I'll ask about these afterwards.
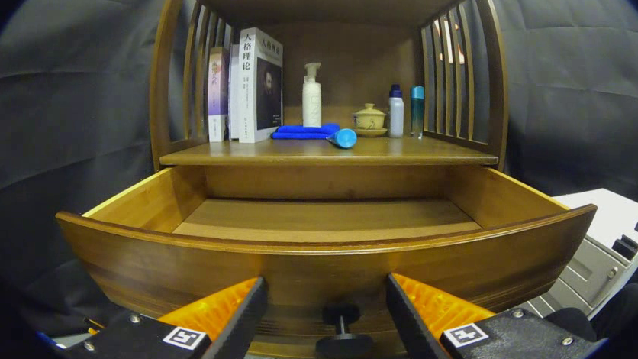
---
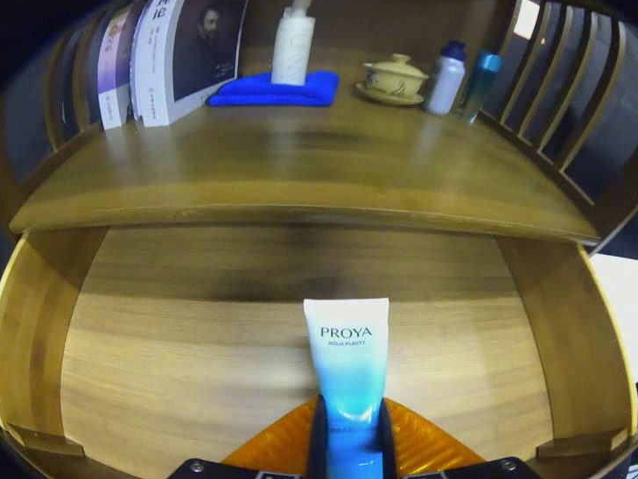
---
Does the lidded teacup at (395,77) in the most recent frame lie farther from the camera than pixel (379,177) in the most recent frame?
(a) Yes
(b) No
(a) Yes
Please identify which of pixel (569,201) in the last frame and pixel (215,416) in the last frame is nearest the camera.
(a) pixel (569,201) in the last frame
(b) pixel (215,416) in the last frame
(b) pixel (215,416) in the last frame
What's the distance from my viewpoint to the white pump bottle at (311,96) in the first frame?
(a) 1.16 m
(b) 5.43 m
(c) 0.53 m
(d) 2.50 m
(c) 0.53 m
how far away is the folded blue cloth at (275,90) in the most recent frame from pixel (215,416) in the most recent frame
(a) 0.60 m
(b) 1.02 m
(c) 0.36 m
(c) 0.36 m
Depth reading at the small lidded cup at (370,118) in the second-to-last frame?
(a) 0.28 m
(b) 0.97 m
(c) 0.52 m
(c) 0.52 m
